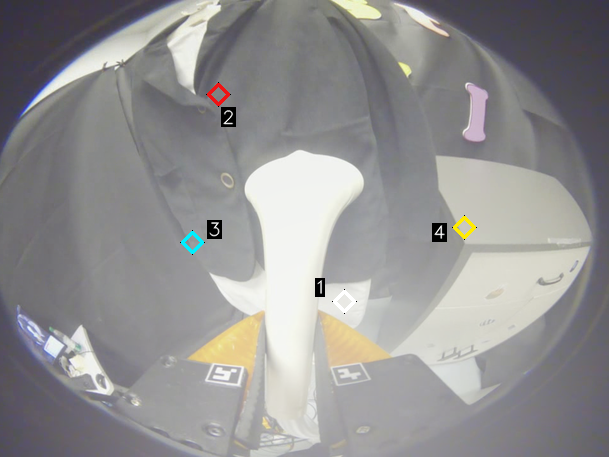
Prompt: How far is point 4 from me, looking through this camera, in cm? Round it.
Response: 18

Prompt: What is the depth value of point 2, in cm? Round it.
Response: 18

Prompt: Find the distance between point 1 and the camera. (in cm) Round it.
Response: 30

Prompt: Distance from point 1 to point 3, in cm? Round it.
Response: 29

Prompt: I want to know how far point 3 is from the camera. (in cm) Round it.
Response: 33

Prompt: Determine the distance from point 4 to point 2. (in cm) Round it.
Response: 34

